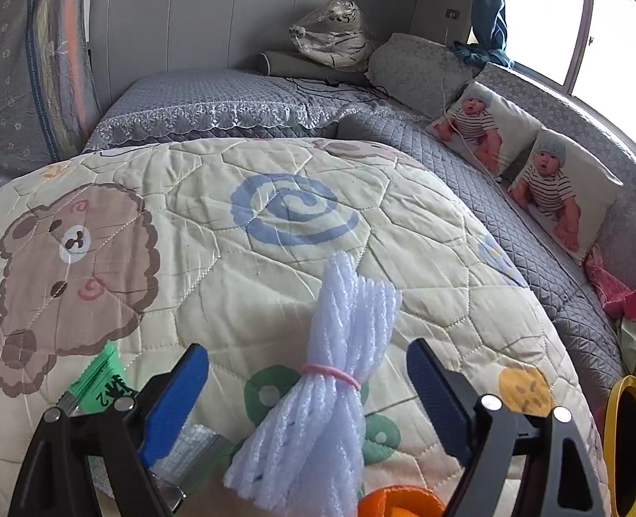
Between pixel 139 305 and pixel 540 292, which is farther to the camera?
pixel 540 292

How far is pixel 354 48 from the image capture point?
1459 millimetres

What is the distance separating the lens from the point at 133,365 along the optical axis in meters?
0.13

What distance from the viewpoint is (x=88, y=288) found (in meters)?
0.16

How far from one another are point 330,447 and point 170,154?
0.34 meters

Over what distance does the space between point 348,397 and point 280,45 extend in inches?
81.00

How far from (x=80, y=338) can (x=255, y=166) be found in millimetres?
243

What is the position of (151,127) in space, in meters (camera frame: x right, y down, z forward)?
(-0.557, -0.452, 0.762)

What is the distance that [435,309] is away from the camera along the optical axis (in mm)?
200

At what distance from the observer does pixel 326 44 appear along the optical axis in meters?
1.39

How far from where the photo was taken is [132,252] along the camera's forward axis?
0.625 feet

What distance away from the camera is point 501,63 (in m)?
0.98

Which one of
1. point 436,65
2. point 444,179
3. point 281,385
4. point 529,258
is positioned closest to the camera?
point 281,385

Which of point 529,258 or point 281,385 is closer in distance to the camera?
point 281,385

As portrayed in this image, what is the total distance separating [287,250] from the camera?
220 millimetres

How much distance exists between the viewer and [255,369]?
15.2 cm

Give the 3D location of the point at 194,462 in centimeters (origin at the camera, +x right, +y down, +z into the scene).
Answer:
(-5.6, 9.4, 9.6)

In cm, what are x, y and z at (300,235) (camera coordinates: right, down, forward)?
(-1.5, -1.9, 23.3)

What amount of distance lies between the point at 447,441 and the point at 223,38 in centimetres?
202.1

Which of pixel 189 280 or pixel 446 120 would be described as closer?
pixel 189 280

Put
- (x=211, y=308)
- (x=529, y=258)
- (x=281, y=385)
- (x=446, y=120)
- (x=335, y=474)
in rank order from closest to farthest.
(x=335, y=474) < (x=281, y=385) < (x=211, y=308) < (x=529, y=258) < (x=446, y=120)

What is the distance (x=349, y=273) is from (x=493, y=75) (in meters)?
1.50

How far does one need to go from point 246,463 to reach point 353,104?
4.263 ft
